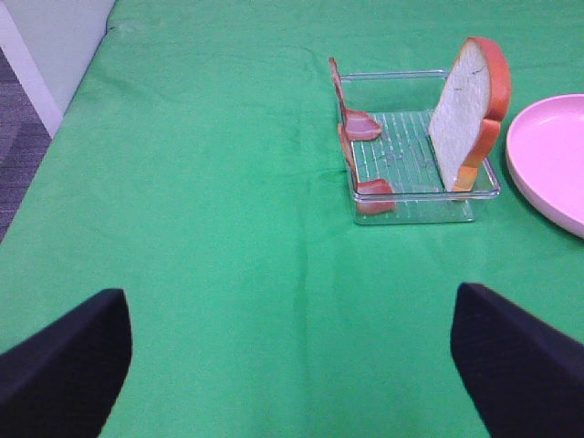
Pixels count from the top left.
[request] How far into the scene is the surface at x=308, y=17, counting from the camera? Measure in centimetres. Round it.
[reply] 71
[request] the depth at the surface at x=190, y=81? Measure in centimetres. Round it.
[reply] 60
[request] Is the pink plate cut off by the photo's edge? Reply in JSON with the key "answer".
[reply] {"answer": "yes"}
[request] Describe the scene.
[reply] A wire rack sits on a green surface, holding what looks like an upright slice of bread and a thin reddish-brown item with pinkish parts. A pink plate is partly visible at the right edge. Two dark, blurry gripper fingers show at the bottom corners.
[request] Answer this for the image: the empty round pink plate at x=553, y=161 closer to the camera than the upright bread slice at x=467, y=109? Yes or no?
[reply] No.
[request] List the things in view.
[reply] A wire rack, an upright bread slice, a thin reddish-brown item with pinkish parts, a pink plate, a green surface and two dark gripper fingers.
